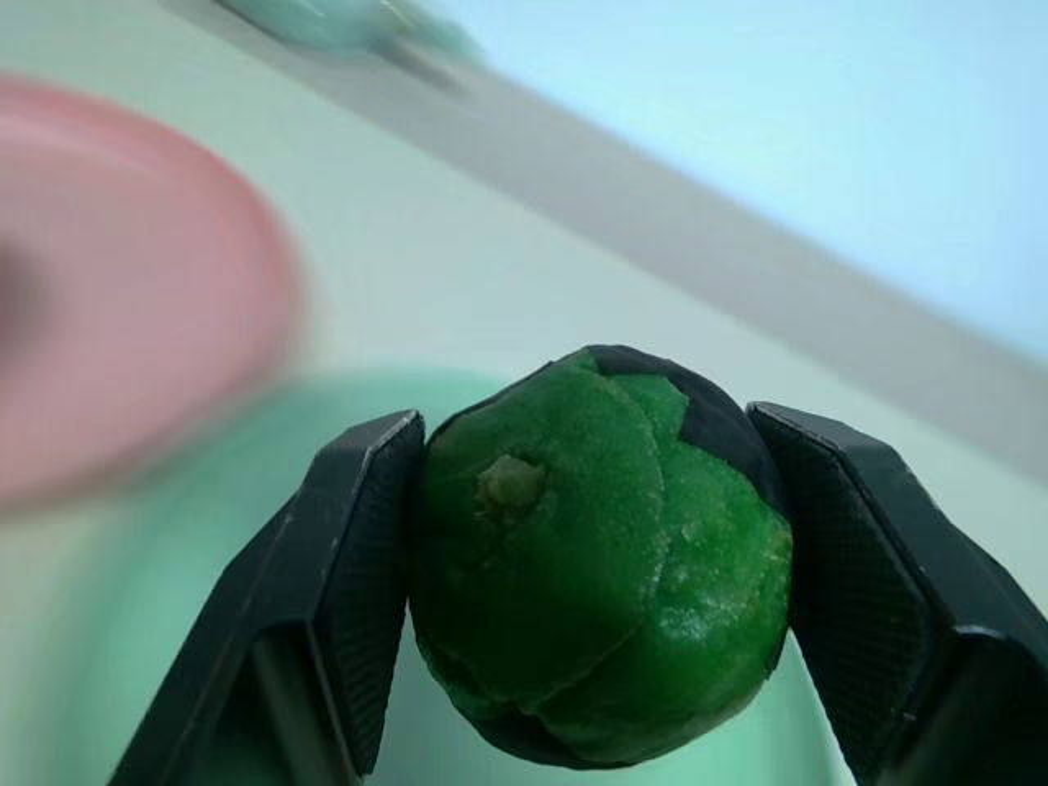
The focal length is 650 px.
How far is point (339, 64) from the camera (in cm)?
43.7
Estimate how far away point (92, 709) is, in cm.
13.1
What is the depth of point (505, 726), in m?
0.075
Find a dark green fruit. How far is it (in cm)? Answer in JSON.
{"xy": [601, 544], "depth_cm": 6.6}
